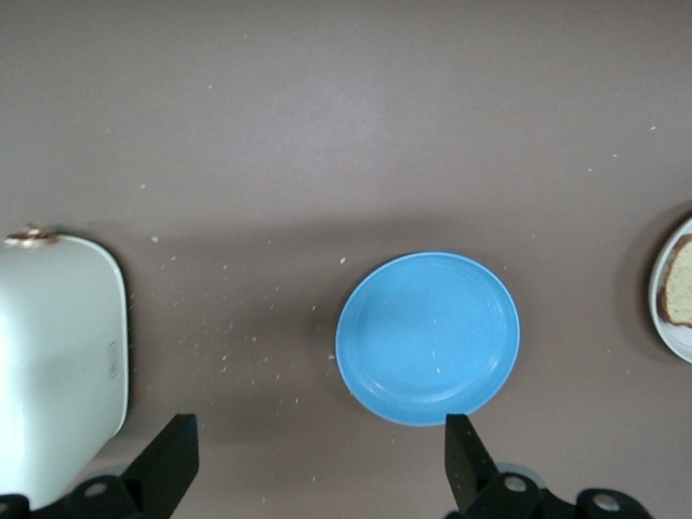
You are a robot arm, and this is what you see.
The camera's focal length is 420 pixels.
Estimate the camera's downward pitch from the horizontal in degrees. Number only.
78
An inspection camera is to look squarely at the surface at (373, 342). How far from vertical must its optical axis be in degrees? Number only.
4
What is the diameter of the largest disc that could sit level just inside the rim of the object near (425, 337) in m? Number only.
0.19
